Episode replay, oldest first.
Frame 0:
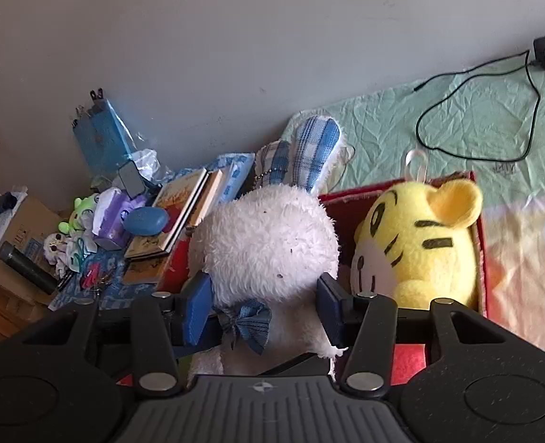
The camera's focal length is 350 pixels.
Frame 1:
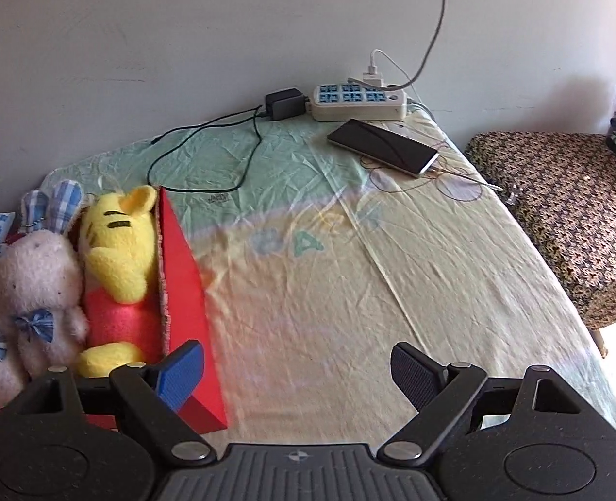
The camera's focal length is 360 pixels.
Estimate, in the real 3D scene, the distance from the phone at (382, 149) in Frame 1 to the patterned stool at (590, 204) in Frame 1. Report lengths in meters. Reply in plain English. That's roughly 0.490 meters.
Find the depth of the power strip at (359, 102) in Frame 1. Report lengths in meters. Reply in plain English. Depth: 0.559 meters.
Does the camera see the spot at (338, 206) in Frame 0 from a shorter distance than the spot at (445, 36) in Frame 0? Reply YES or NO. YES
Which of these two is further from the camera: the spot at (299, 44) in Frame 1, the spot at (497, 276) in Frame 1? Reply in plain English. The spot at (299, 44) in Frame 1, it's more distant.
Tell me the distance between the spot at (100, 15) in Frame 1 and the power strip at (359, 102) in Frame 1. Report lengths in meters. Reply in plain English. Straight line: 0.464 meters.
